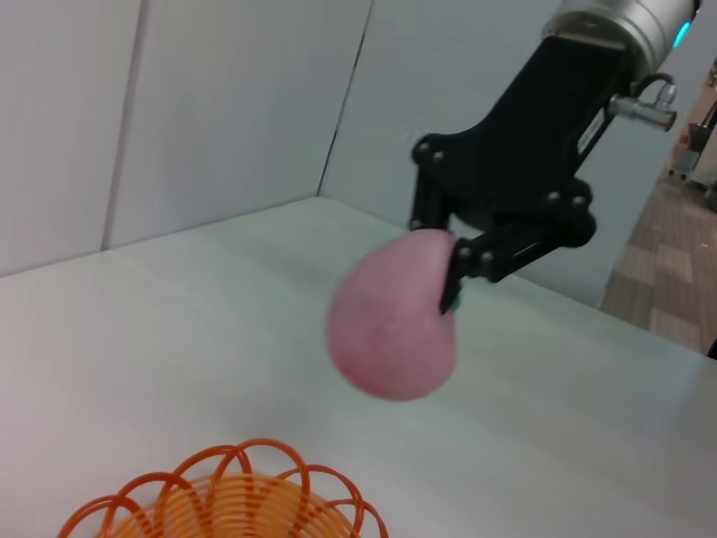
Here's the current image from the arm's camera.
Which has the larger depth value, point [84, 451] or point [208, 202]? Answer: That would be point [208, 202].
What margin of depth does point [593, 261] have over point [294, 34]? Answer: About 10.6 centimetres.
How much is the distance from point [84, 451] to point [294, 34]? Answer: roughly 47.5 centimetres
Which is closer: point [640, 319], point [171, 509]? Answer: Going with point [171, 509].
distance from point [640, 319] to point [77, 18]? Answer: It's about 248.1 centimetres.
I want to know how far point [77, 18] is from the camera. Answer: It's roughly 45.4 centimetres from the lens.
